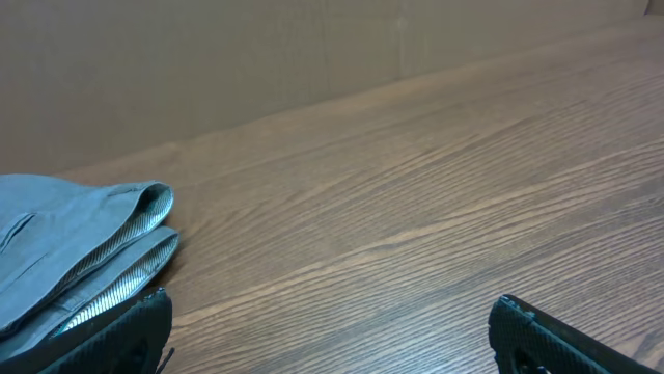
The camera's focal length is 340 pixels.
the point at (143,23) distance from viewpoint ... 0.47 m
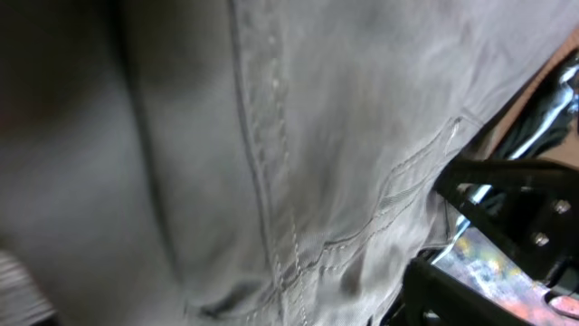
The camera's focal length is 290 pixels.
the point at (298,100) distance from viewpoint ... 0.09 m
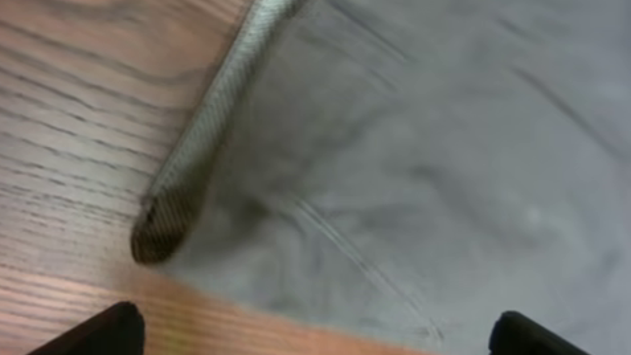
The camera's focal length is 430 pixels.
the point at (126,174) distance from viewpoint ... 0.16 m
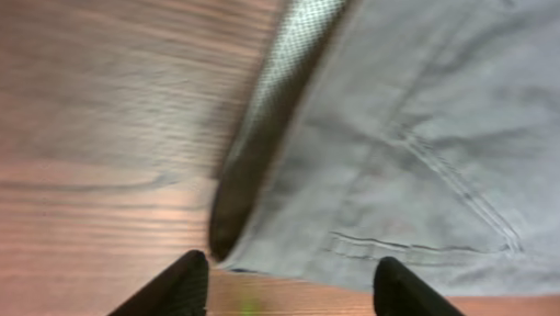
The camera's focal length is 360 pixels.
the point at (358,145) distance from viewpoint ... 0.16 m
